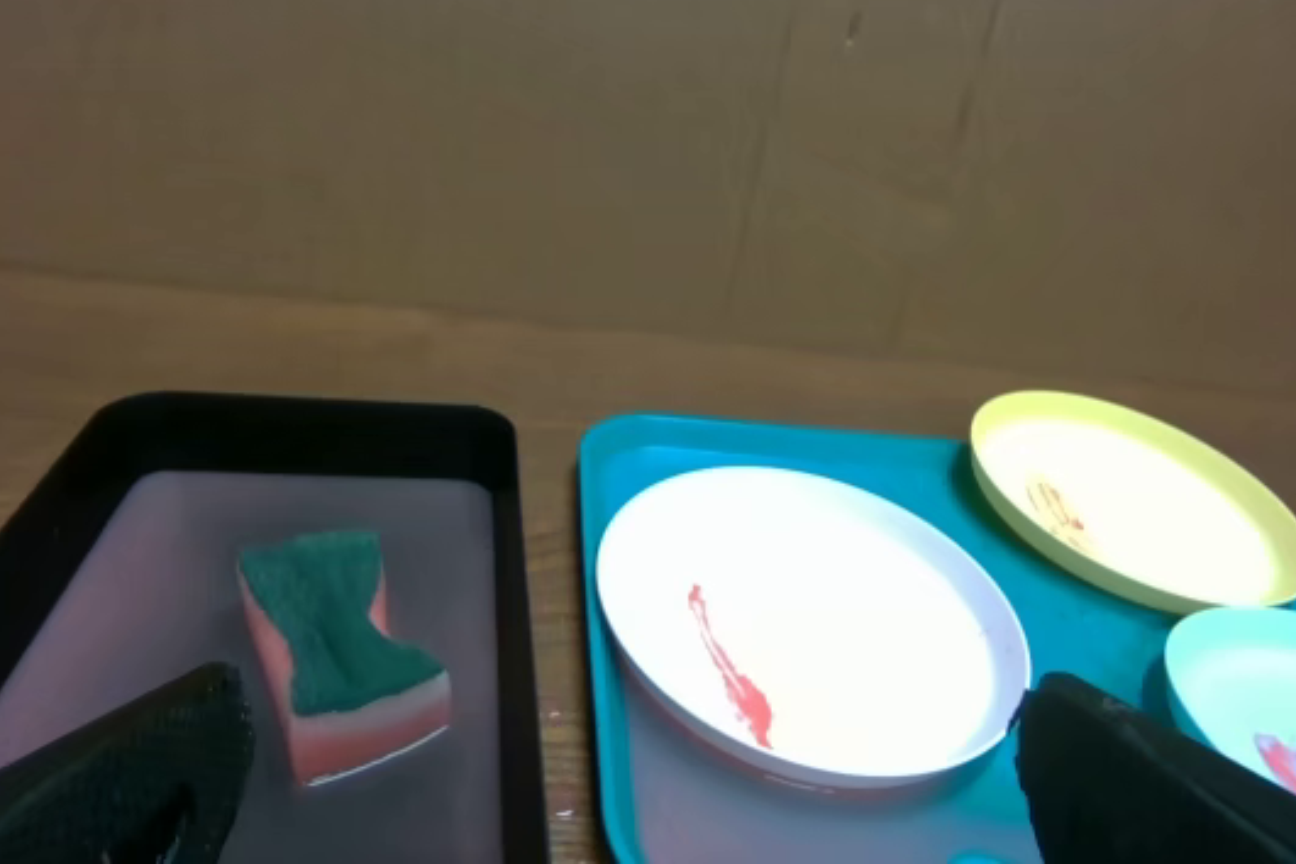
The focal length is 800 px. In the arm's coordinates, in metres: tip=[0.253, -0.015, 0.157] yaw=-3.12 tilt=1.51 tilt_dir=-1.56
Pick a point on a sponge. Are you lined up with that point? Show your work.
Sponge: at (360, 689)
Going straight down, the gripper lands: below the picture
Error right in the picture ≈ -0.070 m
Error up in the picture ≈ 0.117 m
Picture right, in the arm's axes = (cos(yaw), sin(yaw)) = (cos(-3.12), sin(-3.12)) = (-1.000, -0.022)
Picture up, in the arm's axes = (-sin(yaw), cos(yaw)) = (0.022, -1.000)
Move = error right × picture right + error up × picture up = -0.070 × (-1.000, -0.022) + 0.117 × (0.022, -1.000) = (0.073, -0.115) m
Goal = tip + move = (0.253, -0.015) + (0.073, -0.115) = (0.326, -0.130) m
Length of the move = √(0.073² + (-0.115)²) = 0.136 m
Lined up (within 0.02 m)? 0.136 ≥ 0.02, so no
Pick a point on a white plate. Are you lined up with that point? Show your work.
White plate: at (1294, 682)
Going straight down, the gripper lands: below the picture
Error right in the picture ≈ 0.333 m
Error up in the picture ≈ 0.191 m
Picture right, in the arm's axes = (cos(yaw), sin(yaw)) = (cos(-3.12), sin(-3.12)) = (-1.000, -0.022)
Picture up, in the arm's axes = (-sin(yaw), cos(yaw)) = (0.022, -1.000)
Move = error right × picture right + error up × picture up = 0.333 × (-1.000, -0.022) + 0.191 × (0.022, -1.000) = (-0.329, -0.198) m
Goal = tip + move = (0.253, -0.015) + (-0.329, -0.198) = (-0.076, -0.213) m
Length of the move = √((-0.329)² + (-0.198)²) = 0.384 m
Lined up (within 0.02 m)? 0.384 ≥ 0.02, so no
